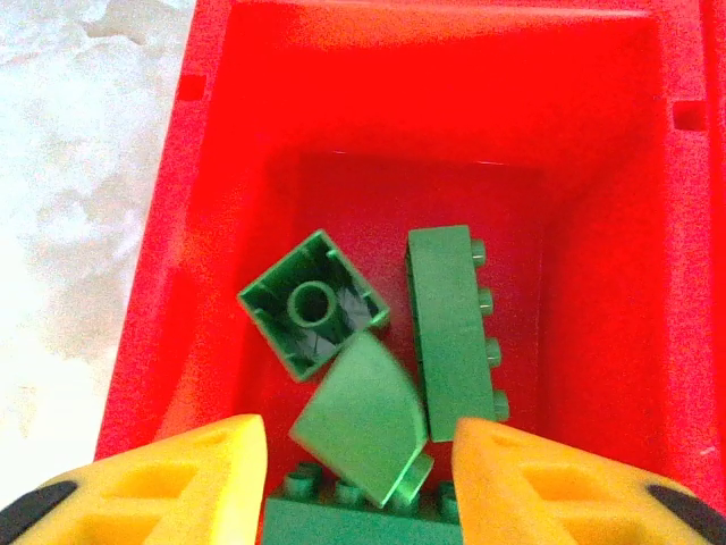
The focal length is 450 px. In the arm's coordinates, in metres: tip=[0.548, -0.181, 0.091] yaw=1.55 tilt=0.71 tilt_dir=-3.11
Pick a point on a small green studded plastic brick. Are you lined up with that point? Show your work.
Small green studded plastic brick: at (361, 425)
Going straight down, the gripper lands at: (363, 429)
Offset right in the picture ≈ 0.000 m
Offset up in the picture ≈ 0.002 m
Picture right, in the arm's axes = (cos(yaw), sin(yaw)) = (cos(1.55), sin(1.55)) = (0.021, 1.000)
Picture up, in the arm's axes = (-sin(yaw), cos(yaw)) = (-1.000, 0.021)
Move = offset right × picture right + offset up × picture up = 0.000 × (0.021, 1.000) + 0.002 × (-1.000, 0.021) = (-0.002, 0.000) m
Target = tip + move = (0.548, -0.181) + (-0.002, 0.000) = (0.546, -0.181) m
Distance to move = √((-0.002)² + 0.000²) = 0.002 m
Lined up (within 0.02 m)? 0.002 < 0.02, so yes
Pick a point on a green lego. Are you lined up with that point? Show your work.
Green lego: at (455, 352)
Going straight down, the gripper lands at: (363, 429)
Offset right in the picture ≈ 0.027 m
Offset up in the picture ≈ 0.022 m
Picture right, in the arm's axes = (cos(yaw), sin(yaw)) = (cos(1.55), sin(1.55)) = (0.021, 1.000)
Picture up, in the arm's axes = (-sin(yaw), cos(yaw)) = (-1.000, 0.021)
Move = offset right × picture right + offset up × picture up = 0.027 × (0.021, 1.000) + 0.022 × (-1.000, 0.021) = (-0.021, 0.027) m
Target = tip + move = (0.548, -0.181) + (-0.021, 0.027) = (0.527, -0.154) m
Distance to move = √((-0.021)² + 0.027²) = 0.034 m
Lined up (within 0.02 m)? 0.034 ≥ 0.02, so no
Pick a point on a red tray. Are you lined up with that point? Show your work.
Red tray: at (556, 127)
Going straight down, the gripper lands at: (363, 429)
Offset right in the picture ≈ 0.061 m
Offset up in the picture ≈ 0.090 m
Picture right, in the arm's axes = (cos(yaw), sin(yaw)) = (cos(1.55), sin(1.55)) = (0.021, 1.000)
Picture up, in the arm's axes = (-sin(yaw), cos(yaw)) = (-1.000, 0.021)
Move = offset right × picture right + offset up × picture up = 0.061 × (0.021, 1.000) + 0.090 × (-1.000, 0.021) = (-0.089, 0.063) m
Target = tip + move = (0.548, -0.181) + (-0.089, 0.063) = (0.459, -0.118) m
Distance to move = √((-0.089)² + 0.063²) = 0.109 m
Lined up (within 0.02 m)? 0.109 ≥ 0.02, so no
